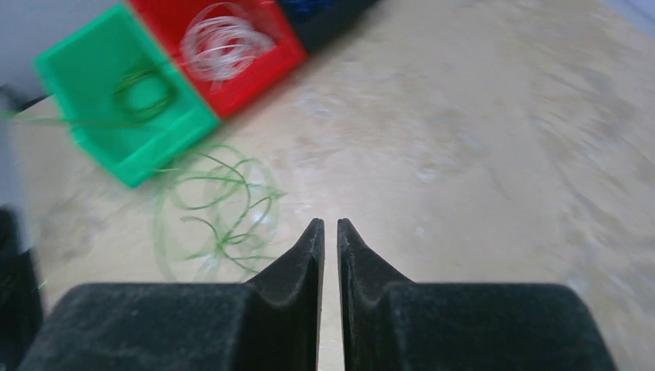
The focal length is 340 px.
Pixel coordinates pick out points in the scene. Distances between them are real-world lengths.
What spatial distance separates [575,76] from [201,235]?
43.0 centimetres

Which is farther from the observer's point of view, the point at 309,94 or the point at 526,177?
the point at 309,94

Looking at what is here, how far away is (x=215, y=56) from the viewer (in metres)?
0.416

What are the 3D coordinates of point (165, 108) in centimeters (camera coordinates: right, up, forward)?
(-21.0, 10.3, 41.7)

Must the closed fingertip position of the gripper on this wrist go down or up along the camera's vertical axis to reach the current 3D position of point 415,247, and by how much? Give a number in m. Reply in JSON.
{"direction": "down", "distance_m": 0.038}

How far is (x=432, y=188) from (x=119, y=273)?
1.114 ft

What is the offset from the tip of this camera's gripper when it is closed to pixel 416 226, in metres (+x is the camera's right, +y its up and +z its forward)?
(0.081, -0.019, 0.174)

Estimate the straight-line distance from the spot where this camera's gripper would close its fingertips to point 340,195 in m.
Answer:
0.196

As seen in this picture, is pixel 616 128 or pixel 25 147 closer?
pixel 616 128

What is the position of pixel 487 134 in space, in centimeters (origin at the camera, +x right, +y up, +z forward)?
(15.8, 5.8, 34.4)

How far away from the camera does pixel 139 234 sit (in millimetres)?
366

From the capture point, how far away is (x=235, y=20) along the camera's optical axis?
1.405 feet

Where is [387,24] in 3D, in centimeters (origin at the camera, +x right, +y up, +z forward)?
(6.6, 20.5, 41.2)

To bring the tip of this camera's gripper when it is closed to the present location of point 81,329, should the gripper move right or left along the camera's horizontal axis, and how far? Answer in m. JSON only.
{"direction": "left", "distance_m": 0.022}

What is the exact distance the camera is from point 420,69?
15.05 inches

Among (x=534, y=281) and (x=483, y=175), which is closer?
(x=534, y=281)

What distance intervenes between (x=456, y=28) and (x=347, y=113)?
0.168 m

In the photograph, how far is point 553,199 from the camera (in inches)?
12.31

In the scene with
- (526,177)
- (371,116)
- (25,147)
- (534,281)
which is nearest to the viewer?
(534,281)

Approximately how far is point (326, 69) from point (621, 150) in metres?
0.316

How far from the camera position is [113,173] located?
340 mm

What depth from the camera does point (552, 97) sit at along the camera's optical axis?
1.138ft

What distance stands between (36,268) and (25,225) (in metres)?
0.062

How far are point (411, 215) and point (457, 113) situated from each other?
0.124 m

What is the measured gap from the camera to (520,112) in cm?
34.7

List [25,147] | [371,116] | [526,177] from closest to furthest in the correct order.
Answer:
[526,177], [371,116], [25,147]

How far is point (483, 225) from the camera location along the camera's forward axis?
31.4cm
